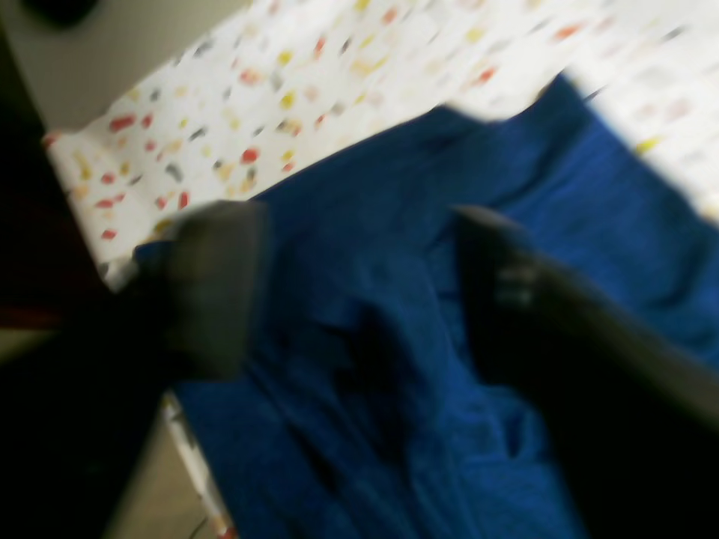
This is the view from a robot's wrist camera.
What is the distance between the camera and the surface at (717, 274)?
approx. 23.0 centimeters
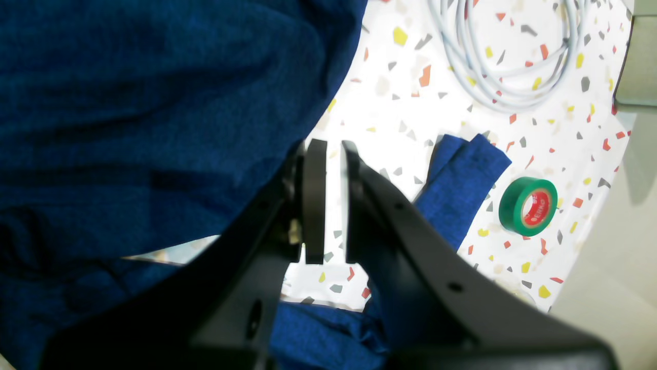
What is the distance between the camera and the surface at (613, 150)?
approx. 29.2 centimeters
